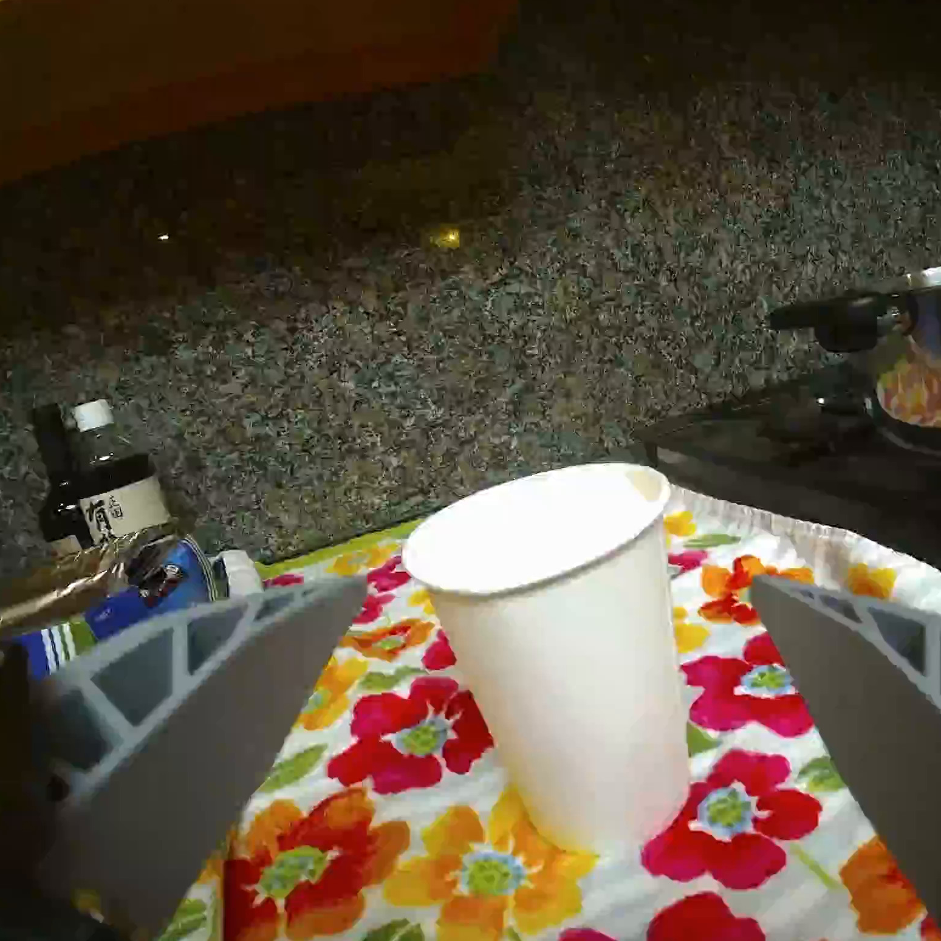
Operator: Report the depth value at the cup near (542, 670). No need to be exact.
Robot: In camera coordinates, the cup near (542, 670) has a depth of 15 cm.
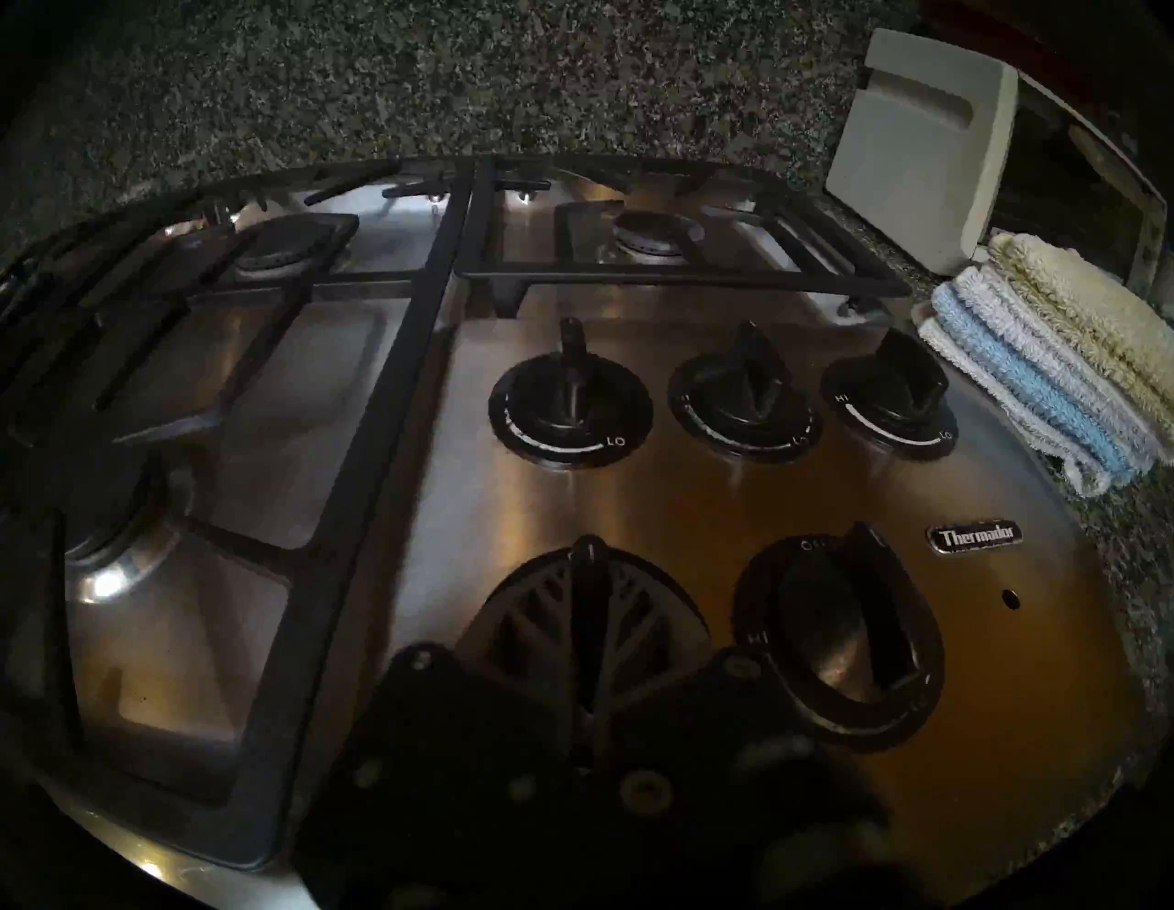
Operator: Report the depth value at the stove near (332, 418). No need to be exact.
Robot: In camera coordinates, the stove near (332, 418) has a depth of 20 cm.
